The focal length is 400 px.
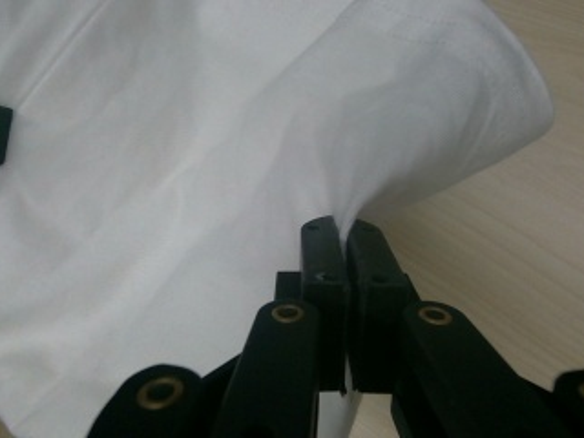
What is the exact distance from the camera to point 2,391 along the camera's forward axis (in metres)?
0.155

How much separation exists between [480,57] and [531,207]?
0.185m

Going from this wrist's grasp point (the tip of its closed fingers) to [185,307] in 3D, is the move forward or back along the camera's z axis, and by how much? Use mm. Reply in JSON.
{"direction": "forward", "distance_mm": 20}

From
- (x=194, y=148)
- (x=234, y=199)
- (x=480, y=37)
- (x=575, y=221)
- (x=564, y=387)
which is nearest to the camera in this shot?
(x=564, y=387)

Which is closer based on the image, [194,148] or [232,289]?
[232,289]

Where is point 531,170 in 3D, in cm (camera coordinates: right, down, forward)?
(16.2, -3.3, 26.4)

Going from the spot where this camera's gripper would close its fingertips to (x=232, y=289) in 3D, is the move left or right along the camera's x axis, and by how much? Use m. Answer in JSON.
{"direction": "left", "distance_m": 0.029}

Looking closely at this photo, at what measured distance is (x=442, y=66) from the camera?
11.0 cm

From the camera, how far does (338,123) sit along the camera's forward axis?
11.3cm

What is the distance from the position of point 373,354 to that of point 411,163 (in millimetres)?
53

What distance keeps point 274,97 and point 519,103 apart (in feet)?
0.248

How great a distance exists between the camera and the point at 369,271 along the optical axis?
78 millimetres

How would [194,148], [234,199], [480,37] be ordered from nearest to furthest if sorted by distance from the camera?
[480,37]
[234,199]
[194,148]

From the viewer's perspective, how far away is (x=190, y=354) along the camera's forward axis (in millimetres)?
123

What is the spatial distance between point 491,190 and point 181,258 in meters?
0.219

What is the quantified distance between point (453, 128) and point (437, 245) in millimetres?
180

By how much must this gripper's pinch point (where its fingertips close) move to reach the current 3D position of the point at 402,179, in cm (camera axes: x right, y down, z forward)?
(2.0, -1.7, -0.5)

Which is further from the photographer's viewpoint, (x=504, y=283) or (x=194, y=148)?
(x=504, y=283)

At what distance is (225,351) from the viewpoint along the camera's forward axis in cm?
11.8

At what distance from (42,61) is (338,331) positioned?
0.124m

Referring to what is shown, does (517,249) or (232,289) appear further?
(517,249)

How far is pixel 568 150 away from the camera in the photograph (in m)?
0.261

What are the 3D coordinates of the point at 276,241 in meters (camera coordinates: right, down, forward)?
(-0.005, 0.007, 0.118)

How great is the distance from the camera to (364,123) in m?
0.109

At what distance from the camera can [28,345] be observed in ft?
0.512

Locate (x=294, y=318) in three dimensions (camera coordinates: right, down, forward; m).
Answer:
(0.001, 0.017, 0.069)

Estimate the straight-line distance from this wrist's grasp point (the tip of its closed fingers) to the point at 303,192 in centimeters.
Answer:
1.6
